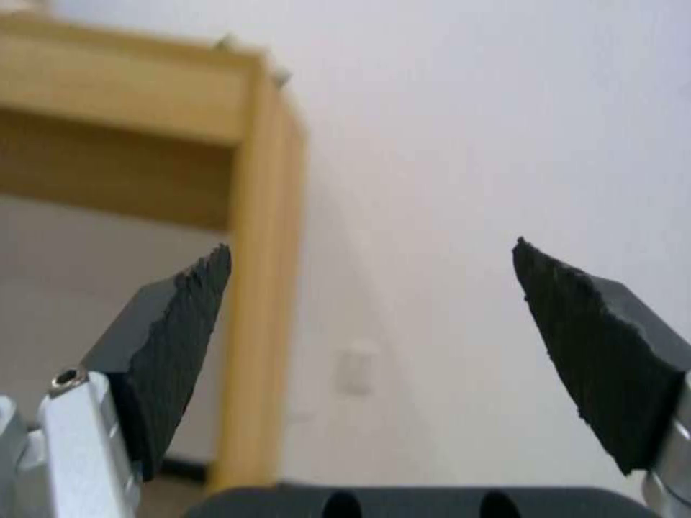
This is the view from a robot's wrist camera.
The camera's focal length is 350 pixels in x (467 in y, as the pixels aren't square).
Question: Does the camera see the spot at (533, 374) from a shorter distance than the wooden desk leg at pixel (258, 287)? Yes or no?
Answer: No

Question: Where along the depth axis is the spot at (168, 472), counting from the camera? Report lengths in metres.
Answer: Maybe 1.00m.

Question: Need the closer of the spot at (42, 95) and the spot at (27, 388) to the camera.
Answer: The nearer one is the spot at (42, 95).

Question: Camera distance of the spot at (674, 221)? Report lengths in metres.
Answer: It's about 0.89m away.

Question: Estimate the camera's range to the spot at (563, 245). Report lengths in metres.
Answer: 0.92m.

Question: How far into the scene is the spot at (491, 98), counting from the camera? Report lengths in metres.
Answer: The spot at (491, 98) sits about 0.90m away.

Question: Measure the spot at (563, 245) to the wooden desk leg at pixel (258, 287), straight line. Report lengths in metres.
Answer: About 0.80m.

